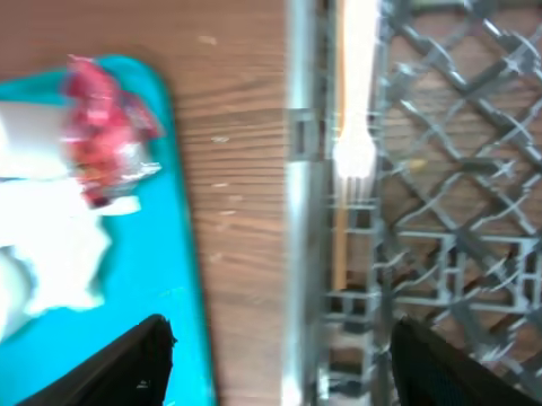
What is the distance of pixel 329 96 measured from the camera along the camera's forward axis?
0.277 m

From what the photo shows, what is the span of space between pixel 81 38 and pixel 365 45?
0.269m

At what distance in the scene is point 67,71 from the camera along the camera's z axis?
0.341 meters

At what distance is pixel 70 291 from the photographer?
367 mm

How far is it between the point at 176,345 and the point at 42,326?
0.166 metres

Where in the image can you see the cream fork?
(352, 158)

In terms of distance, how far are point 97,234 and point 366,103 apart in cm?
26.2

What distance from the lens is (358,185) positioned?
258 millimetres

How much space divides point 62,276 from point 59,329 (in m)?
0.073

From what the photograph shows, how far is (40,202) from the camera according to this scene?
1.158 ft

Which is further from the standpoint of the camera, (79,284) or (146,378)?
(79,284)

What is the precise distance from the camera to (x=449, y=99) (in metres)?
0.266

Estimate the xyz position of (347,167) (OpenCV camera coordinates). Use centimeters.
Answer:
(5.4, -2.5, 25.8)

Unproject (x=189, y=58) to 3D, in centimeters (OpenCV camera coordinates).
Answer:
(-7.2, -12.8, 32.3)

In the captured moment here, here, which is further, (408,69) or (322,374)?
(322,374)

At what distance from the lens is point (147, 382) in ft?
0.269

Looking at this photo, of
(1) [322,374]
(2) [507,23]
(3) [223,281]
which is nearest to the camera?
(2) [507,23]

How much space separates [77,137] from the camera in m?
0.328
